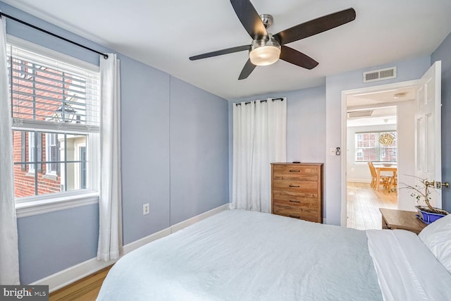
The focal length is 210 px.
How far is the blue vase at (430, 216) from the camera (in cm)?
178.2
